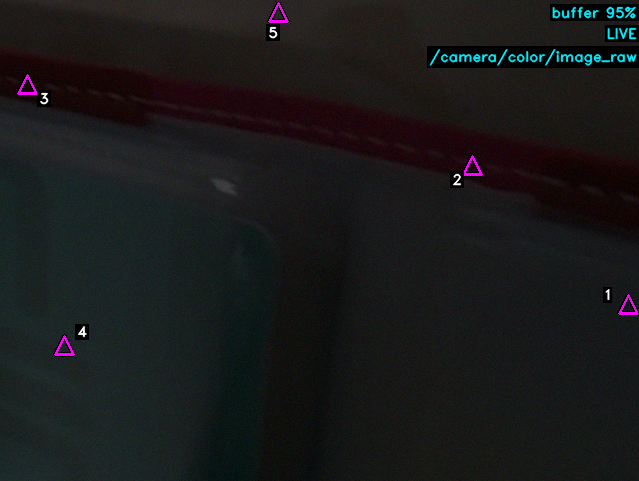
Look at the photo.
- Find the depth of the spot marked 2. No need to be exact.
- 8 cm
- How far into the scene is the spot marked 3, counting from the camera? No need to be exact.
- 10 cm
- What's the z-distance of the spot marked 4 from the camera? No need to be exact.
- 10 cm
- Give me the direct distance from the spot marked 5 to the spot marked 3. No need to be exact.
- 3 cm
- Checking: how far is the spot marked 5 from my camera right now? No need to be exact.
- 9 cm
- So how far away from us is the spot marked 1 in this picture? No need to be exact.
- 8 cm
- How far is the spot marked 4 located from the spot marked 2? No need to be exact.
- 5 cm
